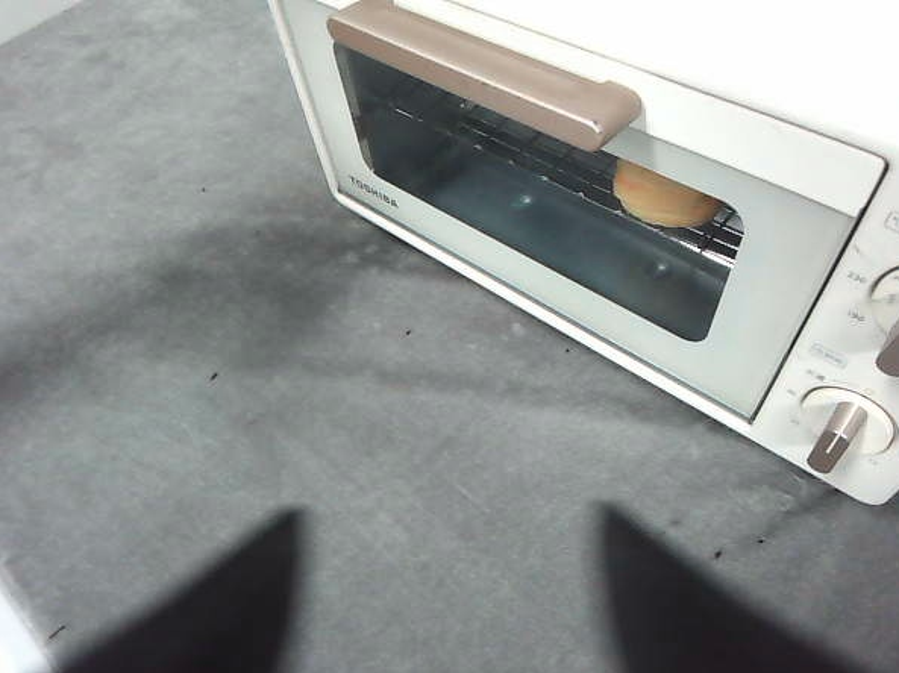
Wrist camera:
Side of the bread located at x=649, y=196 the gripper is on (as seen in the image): left
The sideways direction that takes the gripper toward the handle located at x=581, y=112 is right.
